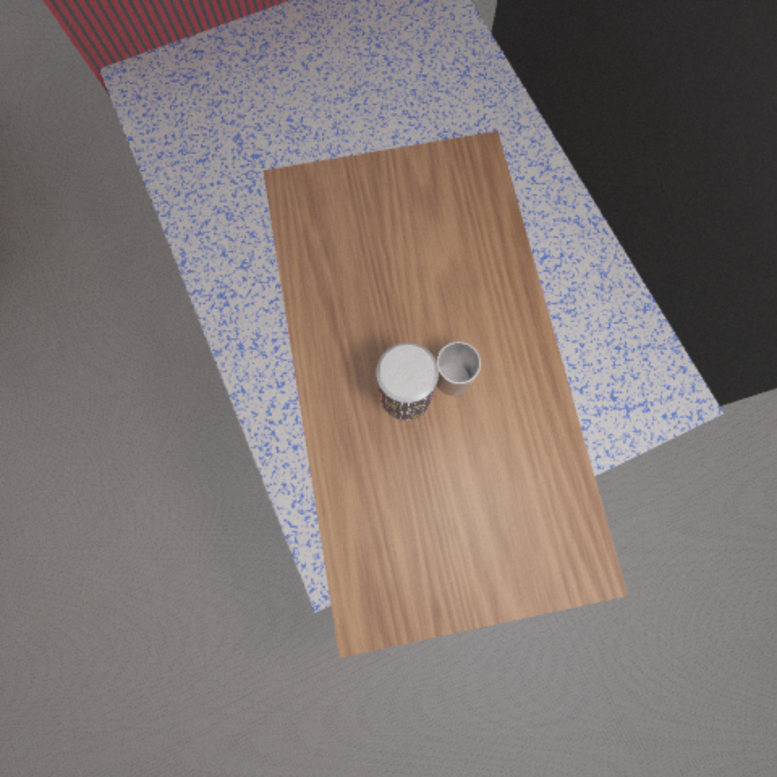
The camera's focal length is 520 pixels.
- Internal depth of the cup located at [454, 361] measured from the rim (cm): 7.3 centimeters
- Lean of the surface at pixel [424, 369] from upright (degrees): 89°
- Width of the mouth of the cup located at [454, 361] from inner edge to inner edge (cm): 4.7 centimeters
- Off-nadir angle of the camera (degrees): 13°
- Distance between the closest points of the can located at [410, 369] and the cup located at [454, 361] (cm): 0.6 centimeters
